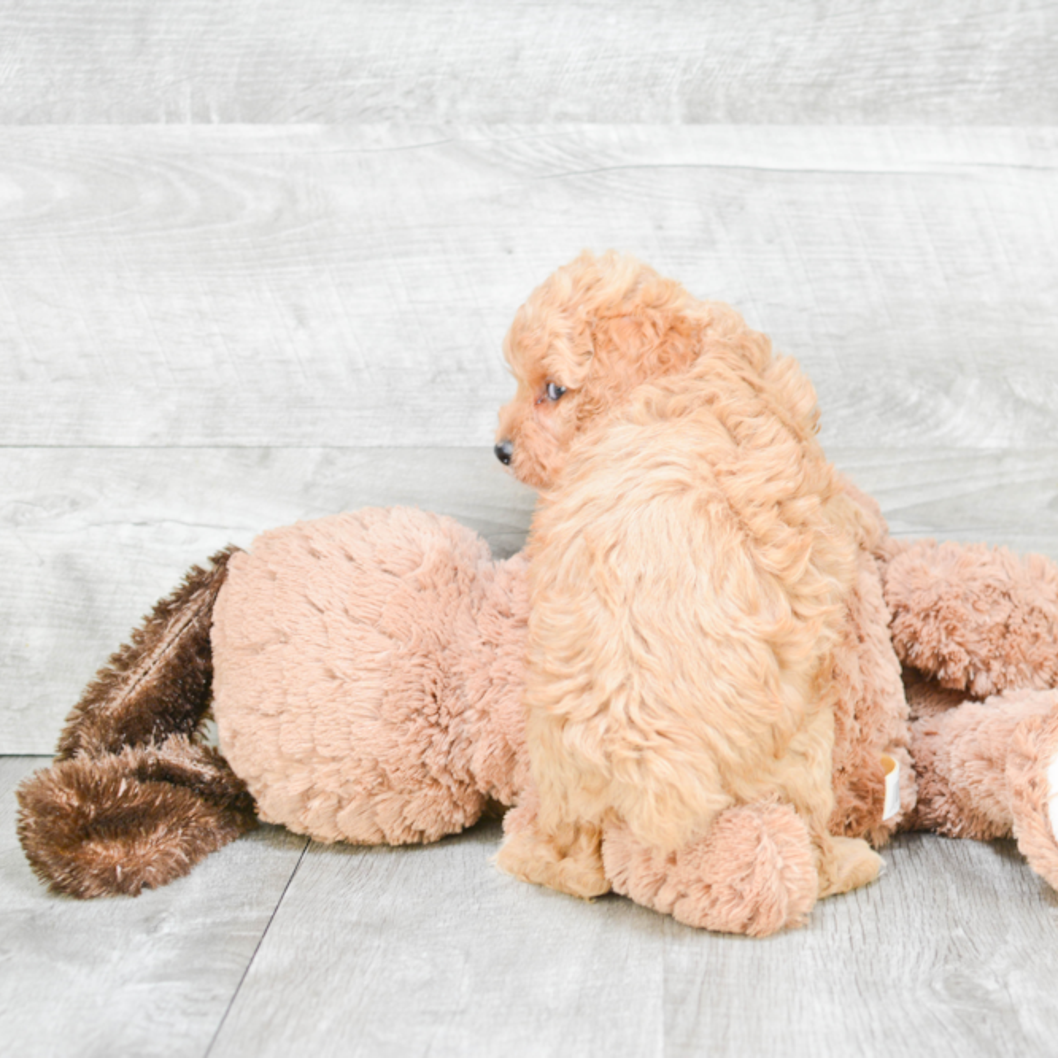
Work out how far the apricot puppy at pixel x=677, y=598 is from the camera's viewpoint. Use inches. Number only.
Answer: 25.1
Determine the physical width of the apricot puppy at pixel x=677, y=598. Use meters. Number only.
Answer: 0.117
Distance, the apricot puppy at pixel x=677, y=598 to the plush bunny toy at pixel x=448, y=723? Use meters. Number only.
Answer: 0.143
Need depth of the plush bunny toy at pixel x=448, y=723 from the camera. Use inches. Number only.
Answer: 29.1
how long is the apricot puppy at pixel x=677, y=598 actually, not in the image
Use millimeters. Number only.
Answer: 231
